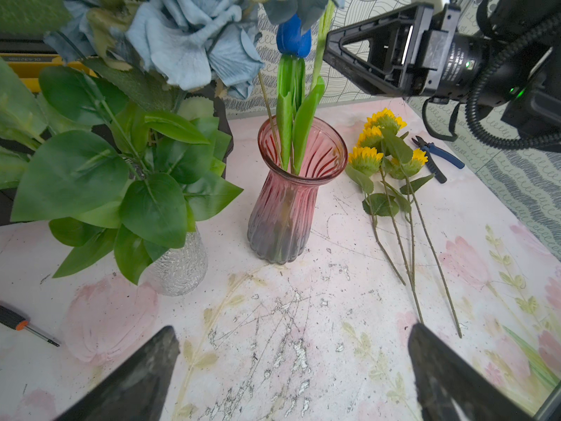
Camera-to-point x=236, y=94 range? A rough figure will do. Spell it out.
nine inches
Camera distance of point x=191, y=147? A rough figure will do. Spell it out.
eight inches
Check if point x=391, y=125 is closer to camera than point x=77, y=323.
no
Would you say point x=106, y=165 sits under 3 inches away from the camera?
no
Tell me how far into the scene point x=25, y=164 sits, measured from the camera. A rough figure will do. Spell it out.
six inches
What's the distance from my viewpoint to point x=248, y=233? A rough figure will do. Spell it out.
sixteen inches
